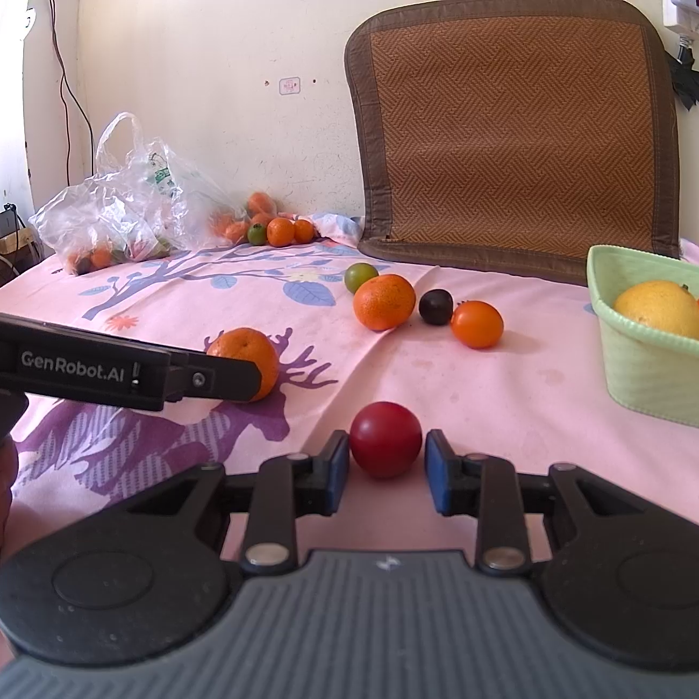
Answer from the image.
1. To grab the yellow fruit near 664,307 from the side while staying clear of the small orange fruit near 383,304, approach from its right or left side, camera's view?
Right.
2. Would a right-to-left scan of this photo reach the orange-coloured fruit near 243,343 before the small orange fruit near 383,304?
No.
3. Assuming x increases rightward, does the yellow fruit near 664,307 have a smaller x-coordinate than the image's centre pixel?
No.
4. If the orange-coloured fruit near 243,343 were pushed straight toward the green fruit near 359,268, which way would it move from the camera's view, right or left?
Right.
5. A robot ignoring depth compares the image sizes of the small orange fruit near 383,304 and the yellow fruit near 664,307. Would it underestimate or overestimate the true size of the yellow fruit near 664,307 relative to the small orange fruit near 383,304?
Overestimate.
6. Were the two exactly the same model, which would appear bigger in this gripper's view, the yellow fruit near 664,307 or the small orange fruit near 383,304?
The yellow fruit.
